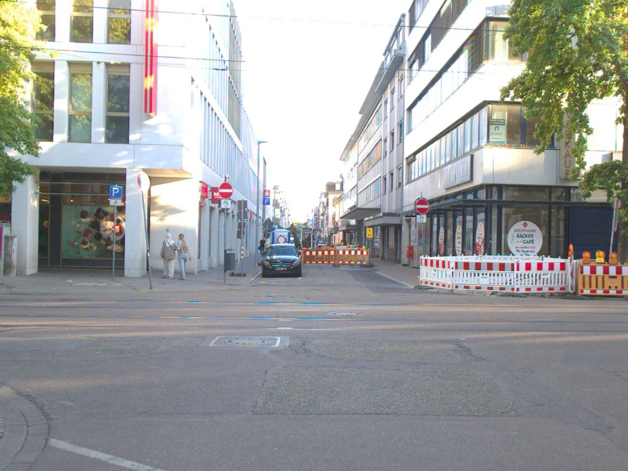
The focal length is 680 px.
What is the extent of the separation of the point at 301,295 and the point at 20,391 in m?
13.9

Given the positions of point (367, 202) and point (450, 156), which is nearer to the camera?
point (450, 156)

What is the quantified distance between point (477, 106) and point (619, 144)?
5.65 meters

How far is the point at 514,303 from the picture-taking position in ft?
61.0

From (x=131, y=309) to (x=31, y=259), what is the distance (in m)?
11.5

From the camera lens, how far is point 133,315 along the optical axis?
1430 centimetres

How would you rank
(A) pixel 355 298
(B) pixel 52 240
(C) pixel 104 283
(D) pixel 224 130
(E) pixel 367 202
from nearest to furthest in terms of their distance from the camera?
(A) pixel 355 298 < (C) pixel 104 283 < (B) pixel 52 240 < (D) pixel 224 130 < (E) pixel 367 202

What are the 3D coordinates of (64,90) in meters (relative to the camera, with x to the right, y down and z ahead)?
(-9.04, -4.99, 25.24)

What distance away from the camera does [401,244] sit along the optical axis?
48.3 metres

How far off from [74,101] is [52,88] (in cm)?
293

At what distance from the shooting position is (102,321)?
13.5 meters

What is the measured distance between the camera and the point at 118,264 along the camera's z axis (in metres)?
28.9

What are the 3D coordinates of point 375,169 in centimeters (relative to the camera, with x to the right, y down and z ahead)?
(580, -586, 6387)

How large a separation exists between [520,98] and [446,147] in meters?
11.8

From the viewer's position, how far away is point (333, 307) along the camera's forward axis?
16509mm

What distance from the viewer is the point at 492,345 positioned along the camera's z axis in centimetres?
1046

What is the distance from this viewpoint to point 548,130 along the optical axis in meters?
22.0

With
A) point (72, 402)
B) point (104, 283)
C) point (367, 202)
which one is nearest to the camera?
point (72, 402)

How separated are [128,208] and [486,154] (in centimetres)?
1357

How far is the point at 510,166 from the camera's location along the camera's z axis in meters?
26.0

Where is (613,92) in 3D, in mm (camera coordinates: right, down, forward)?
(10306, -4712, 23095)

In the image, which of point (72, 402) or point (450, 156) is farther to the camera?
point (450, 156)
